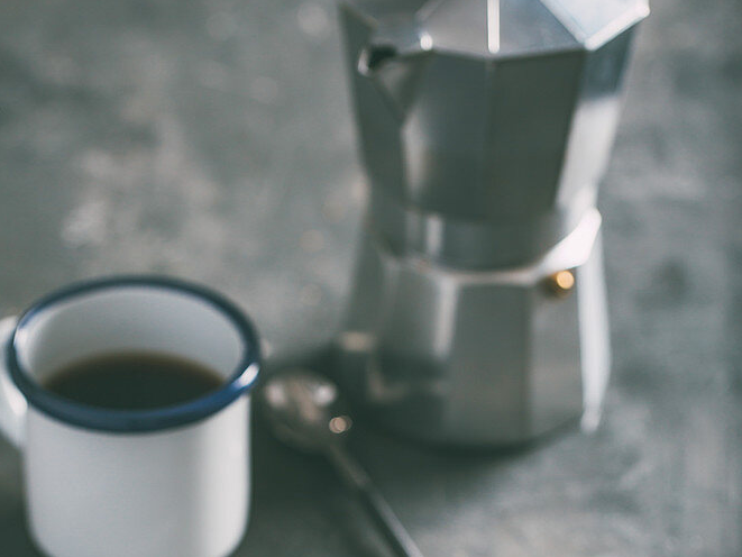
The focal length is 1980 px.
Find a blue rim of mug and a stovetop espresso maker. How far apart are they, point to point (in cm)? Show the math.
Blue rim of mug: pixel (152, 413), depth ≈ 55.6 cm
Stovetop espresso maker: pixel (489, 157), depth ≈ 58.5 cm
Gap in the image plane ≈ 12.3 cm
Depth gap = 58.5 - 55.6 = 2.9 cm
Total distance = √(gap in the image plane² + depth gap²) = √(12.3² + 2.9²) = 12.6 cm
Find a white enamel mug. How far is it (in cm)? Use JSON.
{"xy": [127, 454], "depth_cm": 56.3}
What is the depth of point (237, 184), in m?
0.781
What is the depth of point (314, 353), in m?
0.694
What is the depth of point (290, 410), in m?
0.652
